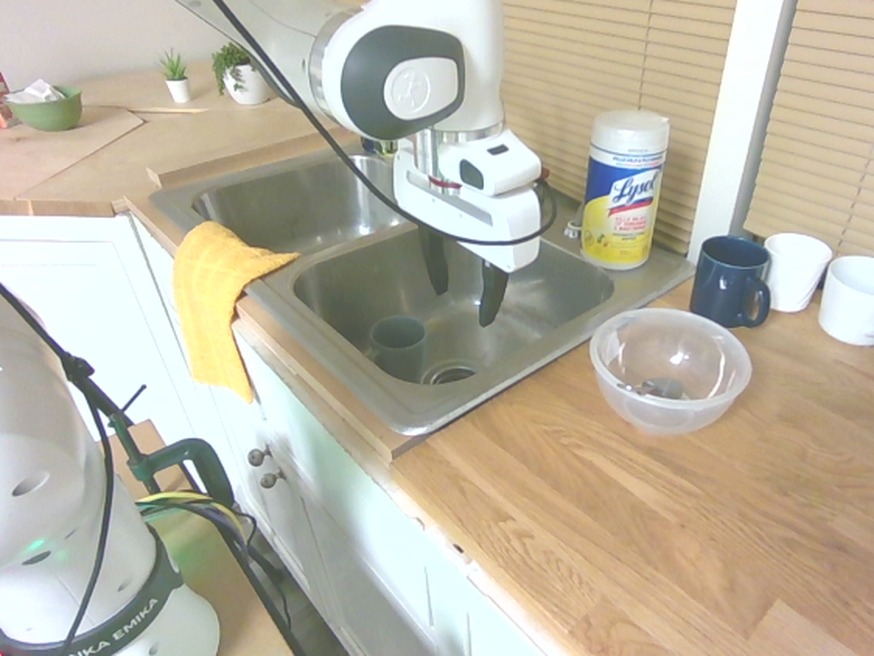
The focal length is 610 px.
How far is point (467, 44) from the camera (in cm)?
49.9
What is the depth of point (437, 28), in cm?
47.1
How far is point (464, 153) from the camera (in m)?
0.546
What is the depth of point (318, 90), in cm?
48.2
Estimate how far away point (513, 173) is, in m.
0.541
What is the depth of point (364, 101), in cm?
45.6
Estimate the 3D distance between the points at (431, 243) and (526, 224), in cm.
15.8
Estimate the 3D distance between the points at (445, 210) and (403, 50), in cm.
19.8
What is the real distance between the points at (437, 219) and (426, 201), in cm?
2.3
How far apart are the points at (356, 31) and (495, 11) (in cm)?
12.6
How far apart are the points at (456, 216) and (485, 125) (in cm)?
10.2
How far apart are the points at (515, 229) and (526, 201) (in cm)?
2.8
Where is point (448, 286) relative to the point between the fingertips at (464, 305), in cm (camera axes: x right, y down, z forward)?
-2.0, -2.4, 2.5
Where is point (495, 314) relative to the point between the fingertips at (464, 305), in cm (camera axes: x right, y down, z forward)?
3.6, 1.2, -3.4
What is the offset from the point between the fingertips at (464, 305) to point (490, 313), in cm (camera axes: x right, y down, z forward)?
3.1, 1.1, -4.2
